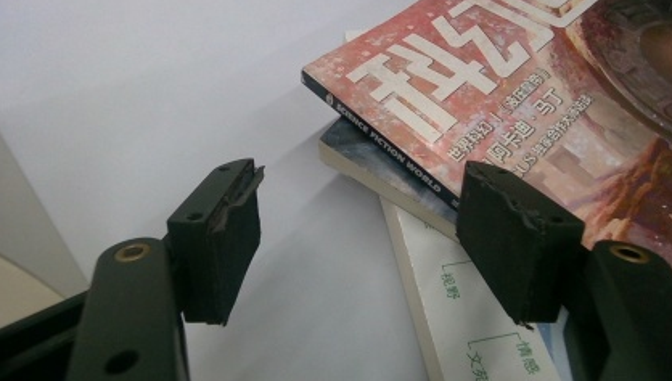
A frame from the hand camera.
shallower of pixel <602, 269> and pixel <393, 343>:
pixel <602, 269>
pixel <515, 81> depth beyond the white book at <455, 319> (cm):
3.2
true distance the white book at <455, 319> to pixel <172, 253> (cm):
7.9
